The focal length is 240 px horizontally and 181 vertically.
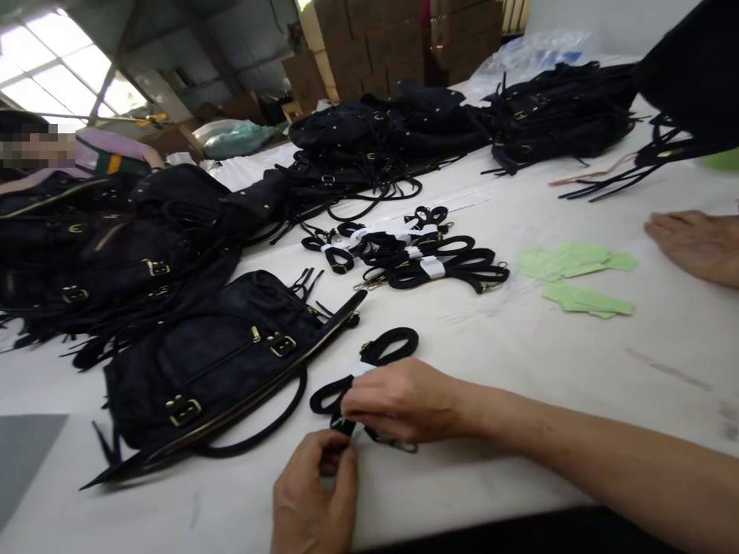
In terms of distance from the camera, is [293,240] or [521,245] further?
[293,240]

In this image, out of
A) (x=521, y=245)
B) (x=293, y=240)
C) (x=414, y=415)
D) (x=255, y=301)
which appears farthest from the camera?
(x=293, y=240)

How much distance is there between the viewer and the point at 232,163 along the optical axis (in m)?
1.134

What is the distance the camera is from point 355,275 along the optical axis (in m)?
0.466

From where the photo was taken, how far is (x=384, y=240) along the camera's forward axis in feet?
1.555

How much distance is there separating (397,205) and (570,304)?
43.1cm

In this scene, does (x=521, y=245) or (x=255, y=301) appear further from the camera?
(x=521, y=245)

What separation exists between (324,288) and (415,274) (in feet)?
0.556

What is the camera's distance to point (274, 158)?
3.867 ft

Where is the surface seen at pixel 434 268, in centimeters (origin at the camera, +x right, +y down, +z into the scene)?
(10.3, -1.9, 40.5)

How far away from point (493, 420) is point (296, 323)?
0.266 metres

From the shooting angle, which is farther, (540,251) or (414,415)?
(540,251)

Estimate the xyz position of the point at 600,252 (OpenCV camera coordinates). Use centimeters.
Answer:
(33.8, -4.7, 40.0)

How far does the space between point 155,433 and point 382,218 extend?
0.610 m

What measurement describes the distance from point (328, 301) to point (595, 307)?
1.207 ft

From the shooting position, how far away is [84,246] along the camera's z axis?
1.381ft

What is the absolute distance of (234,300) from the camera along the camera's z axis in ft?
1.301

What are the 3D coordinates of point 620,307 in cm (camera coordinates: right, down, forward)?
(30.8, 5.1, 33.8)

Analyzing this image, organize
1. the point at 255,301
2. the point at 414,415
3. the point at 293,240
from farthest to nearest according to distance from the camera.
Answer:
1. the point at 293,240
2. the point at 255,301
3. the point at 414,415

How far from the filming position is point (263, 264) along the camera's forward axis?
0.517m

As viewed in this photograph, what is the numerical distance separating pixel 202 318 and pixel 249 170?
104.7 centimetres

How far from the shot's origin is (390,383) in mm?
216

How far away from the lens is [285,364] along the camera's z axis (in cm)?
32.7
